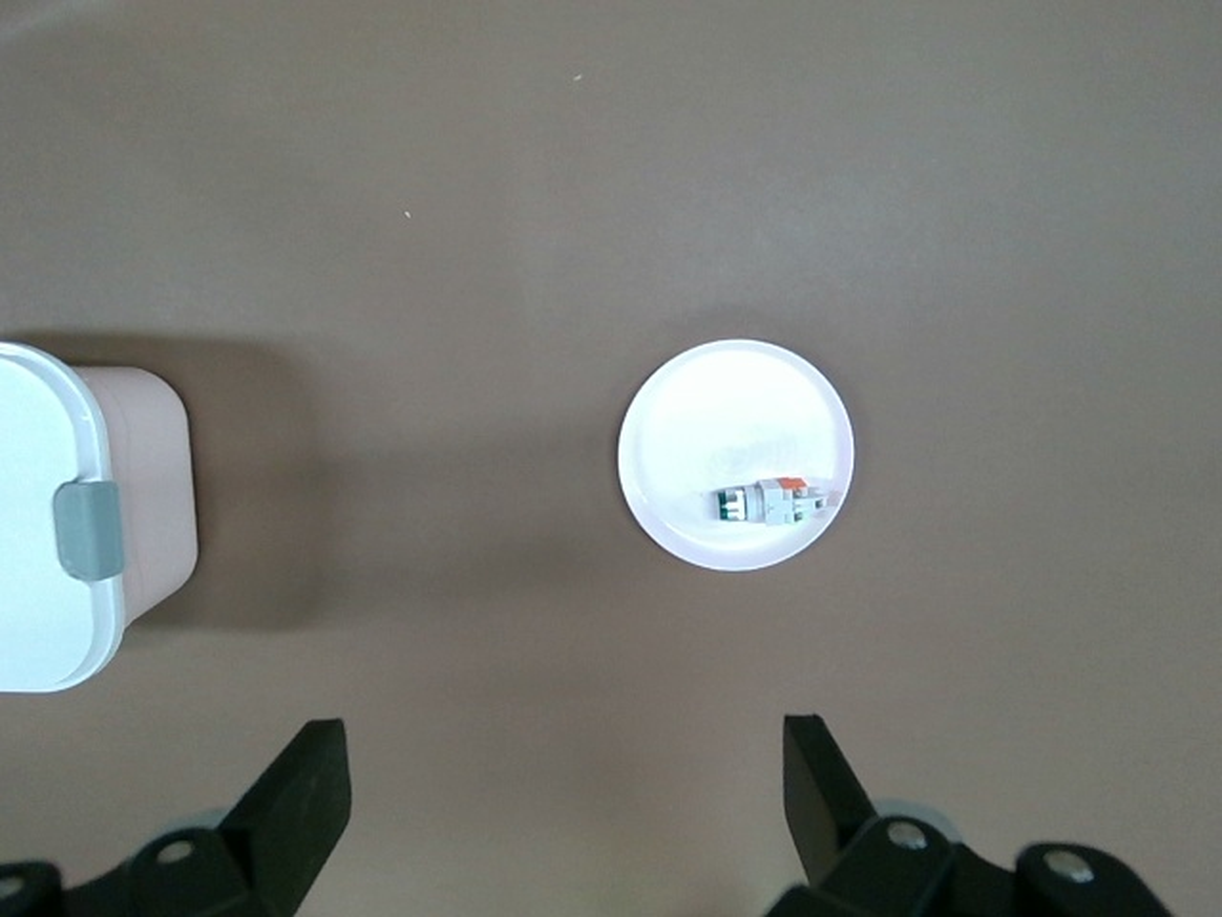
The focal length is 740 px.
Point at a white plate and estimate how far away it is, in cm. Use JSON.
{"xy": [736, 411], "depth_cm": 59.1}
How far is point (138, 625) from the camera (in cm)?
65.5
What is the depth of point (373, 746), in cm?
66.4
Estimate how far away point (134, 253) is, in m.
0.599
